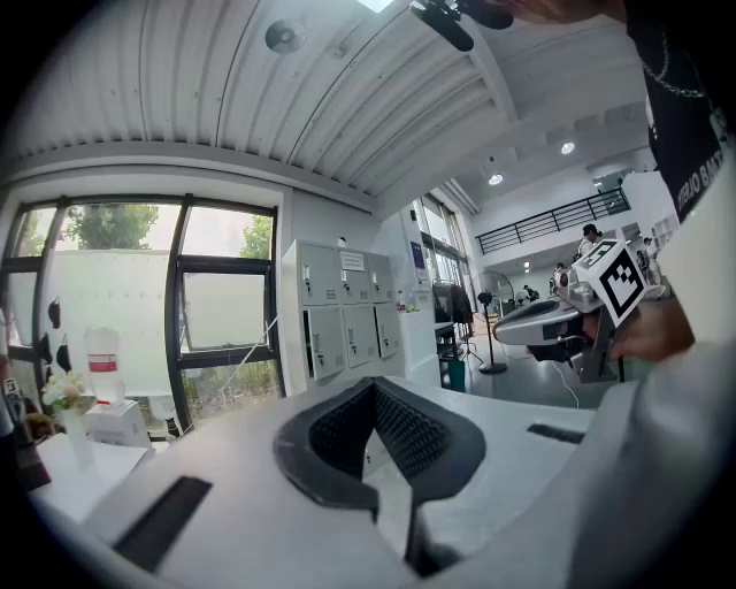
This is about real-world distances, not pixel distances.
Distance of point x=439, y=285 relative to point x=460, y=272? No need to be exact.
Best guess: 2.7 meters.
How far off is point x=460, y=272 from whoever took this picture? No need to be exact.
It's 5.1 meters away.
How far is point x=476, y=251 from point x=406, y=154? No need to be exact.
About 5.9 meters apart.
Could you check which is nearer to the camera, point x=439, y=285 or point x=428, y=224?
Point x=439, y=285.
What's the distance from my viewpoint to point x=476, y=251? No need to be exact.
6.2 meters from the camera.
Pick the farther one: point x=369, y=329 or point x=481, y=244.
Point x=481, y=244, by depth.
